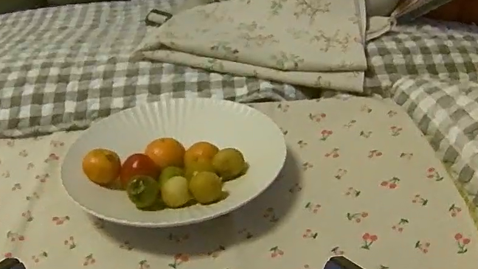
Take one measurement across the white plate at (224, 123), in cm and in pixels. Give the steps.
Real size ≈ 21.2 cm
Edges: (61, 178), (286, 145)
Size in pixels = √((286 − 61)² + (178 − 145)²) = 227 px
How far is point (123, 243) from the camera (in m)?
0.387
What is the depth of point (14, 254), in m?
0.387
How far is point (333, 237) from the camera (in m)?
0.352
